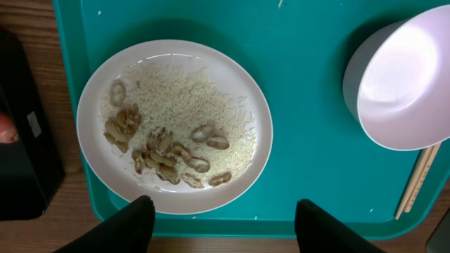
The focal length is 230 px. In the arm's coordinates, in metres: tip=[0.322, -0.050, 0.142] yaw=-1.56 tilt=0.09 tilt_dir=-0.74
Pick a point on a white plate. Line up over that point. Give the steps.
White plate: at (178, 199)
Going straight down, the gripper lands at: (216, 107)
Error right in the picture ≈ -0.044 m
Error up in the picture ≈ -0.111 m
Picture right, in the arm's axes = (cos(yaw), sin(yaw)) = (cos(-1.56), sin(-1.56)) = (0.011, -1.000)
Picture up, in the arm's axes = (-sin(yaw), cos(yaw)) = (1.000, 0.011)
Move = error right × picture right + error up × picture up = -0.044 × (0.011, -1.000) + (-0.111) × (1.000, 0.011) = (-0.111, 0.043) m
Target = tip + move = (0.322, -0.050) + (-0.111, 0.043) = (0.211, -0.007) m
Distance to move = √((-0.111)² + 0.043²) = 0.119 m
Lined up before moving (within 0.02 m)? 0.119 ≥ 0.02, so no
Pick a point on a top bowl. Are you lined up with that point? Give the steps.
Top bowl: at (396, 87)
Going straight down, the gripper lands at: (216, 107)
Error right in the picture ≈ 0.181 m
Error up in the picture ≈ 0.019 m
Picture right, in the arm's axes = (cos(yaw), sin(yaw)) = (cos(-1.56), sin(-1.56)) = (0.011, -1.000)
Picture up, in the arm's axes = (-sin(yaw), cos(yaw)) = (1.000, 0.011)
Move = error right × picture right + error up × picture up = 0.181 × (0.011, -1.000) + 0.019 × (1.000, 0.011) = (0.021, -0.181) m
Target = tip + move = (0.322, -0.050) + (0.021, -0.181) = (0.343, -0.231) m
Distance to move = √(0.021² + (-0.181)²) = 0.182 m
Lined up (within 0.02 m)? 0.182 ≥ 0.02, so no
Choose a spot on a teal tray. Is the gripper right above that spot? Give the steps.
Teal tray: at (292, 42)
Going straight down, the gripper lands at: (216, 107)
Error right in the picture ≈ 0.071 m
Error up in the picture ≈ 0.060 m
Picture right, in the arm's axes = (cos(yaw), sin(yaw)) = (cos(-1.56), sin(-1.56)) = (0.011, -1.000)
Picture up, in the arm's axes = (-sin(yaw), cos(yaw)) = (1.000, 0.011)
Move = error right × picture right + error up × picture up = 0.071 × (0.011, -1.000) + 0.060 × (1.000, 0.011) = (0.061, -0.070) m
Target = tip + move = (0.322, -0.050) + (0.061, -0.070) = (0.383, -0.120) m
Distance to move = √(0.061² + (-0.070)²) = 0.093 m
Lined up (within 0.02 m)? 0.093 ≥ 0.02, so no
